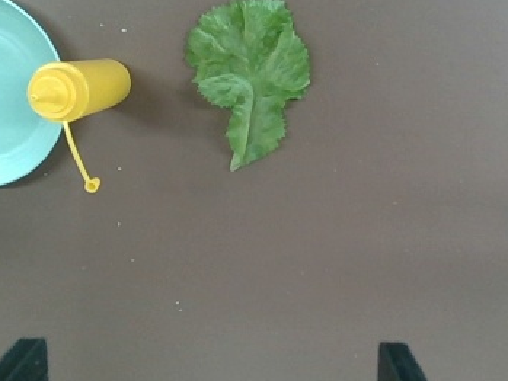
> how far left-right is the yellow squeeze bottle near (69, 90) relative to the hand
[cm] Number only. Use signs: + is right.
-12.6
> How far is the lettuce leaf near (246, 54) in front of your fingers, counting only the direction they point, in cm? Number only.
40.3
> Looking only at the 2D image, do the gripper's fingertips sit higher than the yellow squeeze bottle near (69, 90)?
no
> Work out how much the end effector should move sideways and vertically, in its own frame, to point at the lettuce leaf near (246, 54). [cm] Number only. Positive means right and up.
(0.6, 10.8)
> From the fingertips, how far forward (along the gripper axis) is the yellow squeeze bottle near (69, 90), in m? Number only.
0.269
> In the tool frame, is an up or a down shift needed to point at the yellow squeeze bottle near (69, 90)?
up
